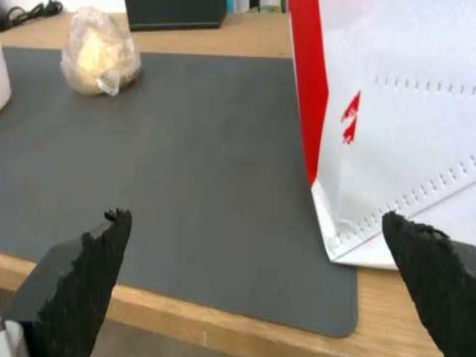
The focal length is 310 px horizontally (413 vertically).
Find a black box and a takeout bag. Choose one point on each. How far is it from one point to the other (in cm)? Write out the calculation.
Black box: at (181, 11), depth ≈ 64.7 cm
Takeout bag: at (416, 84), depth ≈ 16.0 cm
Difference across the image ≈ 34.9 cm
Depth difference = 64.7 − 16.0 = 48.7 cm
Straight-line distance = √(difference across the image² + depth difference²) = √(34.9² + 48.7²) = 59.9 cm
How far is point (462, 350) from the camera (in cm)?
8.5
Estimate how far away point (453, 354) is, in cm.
8.8
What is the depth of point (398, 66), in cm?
16.0
